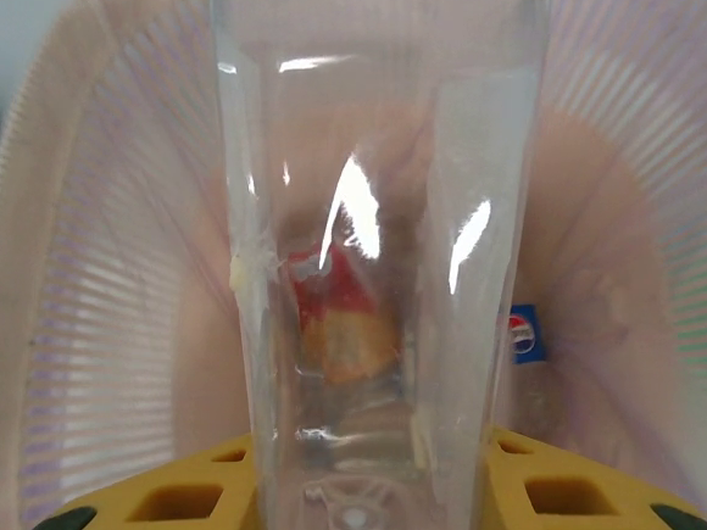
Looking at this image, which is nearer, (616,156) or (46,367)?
(46,367)

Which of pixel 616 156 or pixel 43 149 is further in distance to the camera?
pixel 616 156

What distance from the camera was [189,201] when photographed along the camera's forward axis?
230 millimetres

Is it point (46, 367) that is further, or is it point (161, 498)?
point (46, 367)

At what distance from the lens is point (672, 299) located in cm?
19.8

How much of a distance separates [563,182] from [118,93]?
0.740 ft

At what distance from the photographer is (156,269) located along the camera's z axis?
0.683 ft

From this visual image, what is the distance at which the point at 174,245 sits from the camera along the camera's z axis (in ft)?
0.73

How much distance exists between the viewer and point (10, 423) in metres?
0.13

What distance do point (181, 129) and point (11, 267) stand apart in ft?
0.31

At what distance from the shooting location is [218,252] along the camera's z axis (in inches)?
10.05

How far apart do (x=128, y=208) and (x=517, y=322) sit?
0.25 metres

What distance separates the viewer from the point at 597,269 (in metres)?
0.26

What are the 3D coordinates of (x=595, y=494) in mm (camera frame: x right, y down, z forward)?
(34, 32, 65)

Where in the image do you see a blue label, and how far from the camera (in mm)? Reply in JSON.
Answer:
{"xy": [524, 335], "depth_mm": 322}

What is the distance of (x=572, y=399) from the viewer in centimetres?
28.4

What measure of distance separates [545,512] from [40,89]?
17.4cm

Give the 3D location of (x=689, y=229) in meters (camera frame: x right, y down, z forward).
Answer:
(0.132, -0.014, 0.186)
